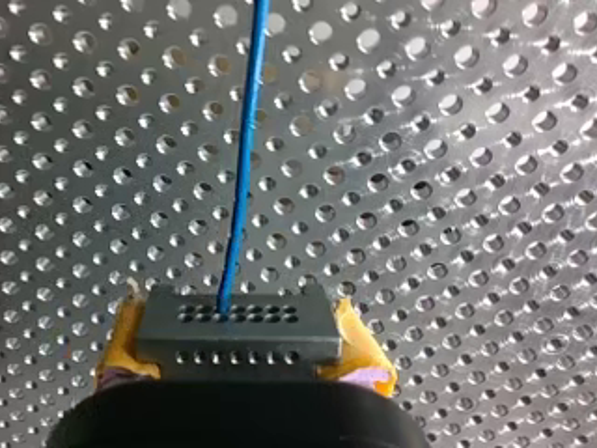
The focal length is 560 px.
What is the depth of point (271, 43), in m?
0.237
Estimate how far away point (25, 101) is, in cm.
26.6
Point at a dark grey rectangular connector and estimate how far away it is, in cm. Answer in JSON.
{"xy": [267, 340], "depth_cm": 11.3}
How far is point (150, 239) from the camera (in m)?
0.290
